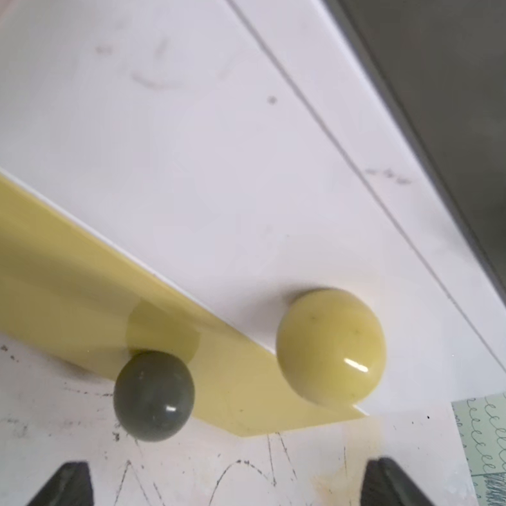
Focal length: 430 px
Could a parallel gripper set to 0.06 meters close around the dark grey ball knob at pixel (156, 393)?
yes
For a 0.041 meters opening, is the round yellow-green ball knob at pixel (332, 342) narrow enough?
yes
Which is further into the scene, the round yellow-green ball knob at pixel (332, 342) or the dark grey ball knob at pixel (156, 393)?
dark grey ball knob
